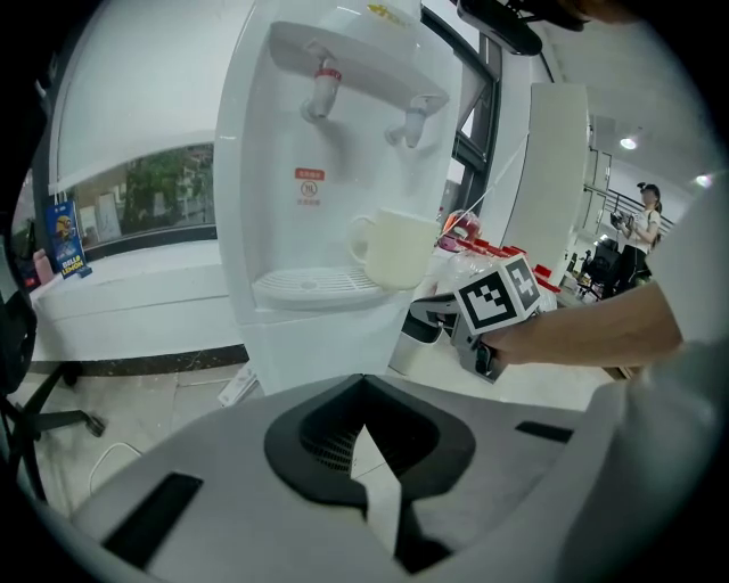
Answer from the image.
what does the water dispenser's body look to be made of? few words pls White glossy plastic
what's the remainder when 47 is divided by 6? The remainder is 5.
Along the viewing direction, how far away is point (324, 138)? 6.2 inches
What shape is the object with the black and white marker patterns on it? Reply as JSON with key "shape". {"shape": "cube"}
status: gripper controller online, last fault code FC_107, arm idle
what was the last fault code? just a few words Fault code FC_107
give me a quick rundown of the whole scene A white water dispenser with two taps stands near a window in a bright indoor space, with a light-colored mug by its drip tray. On the right, an arm reaches in holding a device with a black and white marker cube on it. Another person stands in the background near some office chairs.
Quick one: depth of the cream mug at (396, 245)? 7.4 inches
